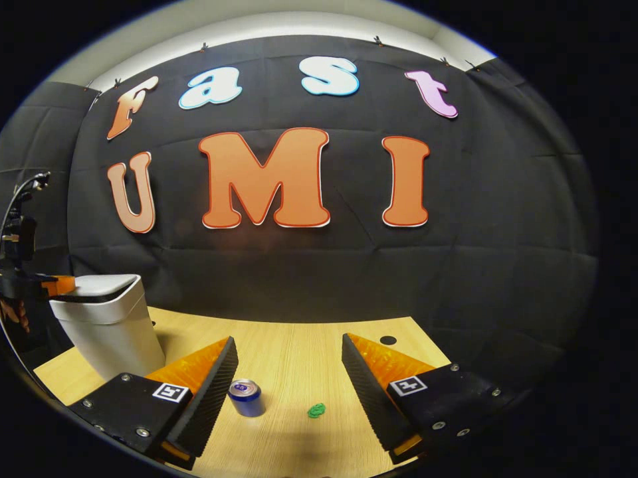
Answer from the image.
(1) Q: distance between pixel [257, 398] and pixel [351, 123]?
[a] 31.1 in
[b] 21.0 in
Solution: a
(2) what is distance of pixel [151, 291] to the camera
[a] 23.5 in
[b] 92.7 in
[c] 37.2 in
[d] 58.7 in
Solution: a
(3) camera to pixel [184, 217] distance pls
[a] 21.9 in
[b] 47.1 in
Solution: a
